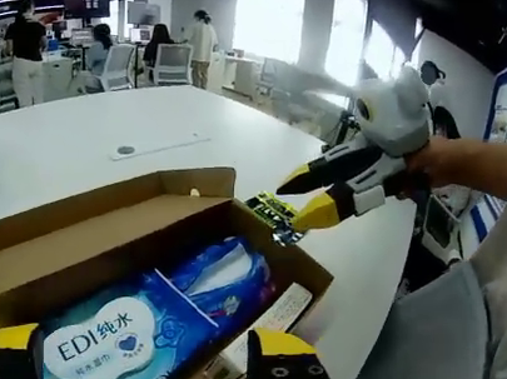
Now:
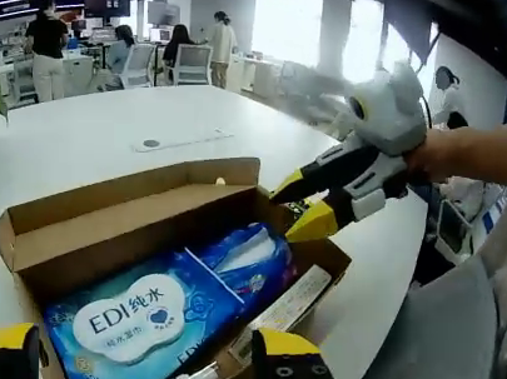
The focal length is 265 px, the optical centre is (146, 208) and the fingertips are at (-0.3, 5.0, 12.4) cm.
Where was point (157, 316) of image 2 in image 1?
[126, 343]
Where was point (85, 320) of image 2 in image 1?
[54, 347]
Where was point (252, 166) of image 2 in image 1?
[227, 177]
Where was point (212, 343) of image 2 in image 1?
[183, 370]
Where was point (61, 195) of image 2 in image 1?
[31, 212]
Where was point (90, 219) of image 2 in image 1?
[61, 237]
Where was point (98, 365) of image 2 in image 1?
out of view
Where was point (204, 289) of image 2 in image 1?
[175, 313]
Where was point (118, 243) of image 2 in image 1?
[88, 263]
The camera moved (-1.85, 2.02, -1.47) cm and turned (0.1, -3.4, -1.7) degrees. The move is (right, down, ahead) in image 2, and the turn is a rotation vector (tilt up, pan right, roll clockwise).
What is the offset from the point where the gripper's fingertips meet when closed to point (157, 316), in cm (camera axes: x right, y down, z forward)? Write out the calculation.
In image 1: (126, 343)
Lens distortion: too large to triangulate
Depth ≈ 22.5 cm
Right of the camera ≈ 1.0 cm
Down from the camera ≈ 9.8 cm
From the fingertips = (right, down, depth) - fingertips = (1.0, 9.8, 22.5) - (-0.3, 5.0, 12.4) = (1.3, 4.8, 10.1) cm
Is that point where the fingertips would close? no
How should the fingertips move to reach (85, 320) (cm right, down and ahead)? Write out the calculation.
In image 1: (54, 347)
Lens distortion: too large to triangulate
Depth ≈ 22.5 cm
Right of the camera ≈ -5.6 cm
Down from the camera ≈ 10.4 cm
From the fingertips = (right, down, depth) - fingertips = (-5.6, 10.4, 22.5) - (-0.3, 5.0, 12.4) = (-5.3, 5.4, 10.1) cm
Is that point where the fingertips would close? no
